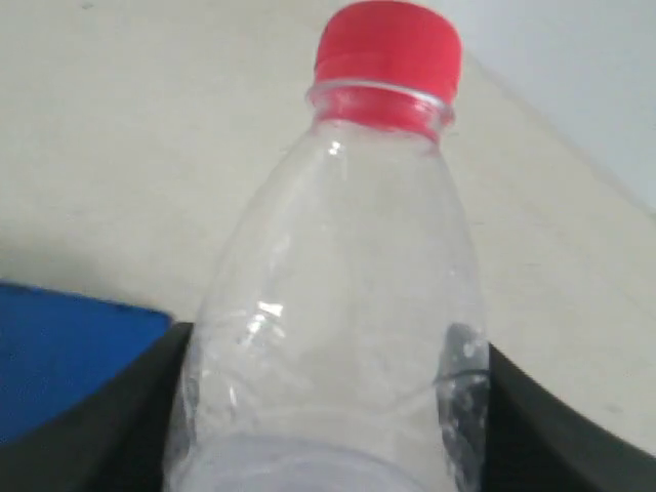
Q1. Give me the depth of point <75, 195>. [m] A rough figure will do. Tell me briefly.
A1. The camera sees point <75, 195> at a depth of 0.22 m.

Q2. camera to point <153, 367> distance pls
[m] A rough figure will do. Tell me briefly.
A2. From where the picture was taken, point <153, 367> is about 0.09 m away.

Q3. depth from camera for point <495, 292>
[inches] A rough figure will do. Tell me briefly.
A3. The distance from the camera to point <495, 292> is 10 in.

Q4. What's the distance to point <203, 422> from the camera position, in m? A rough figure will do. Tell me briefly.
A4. Point <203, 422> has a depth from the camera of 0.10 m.

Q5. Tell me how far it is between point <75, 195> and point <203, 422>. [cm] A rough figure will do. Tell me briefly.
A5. Between point <75, 195> and point <203, 422>, the distance is 16 cm.

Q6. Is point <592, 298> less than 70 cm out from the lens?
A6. Yes

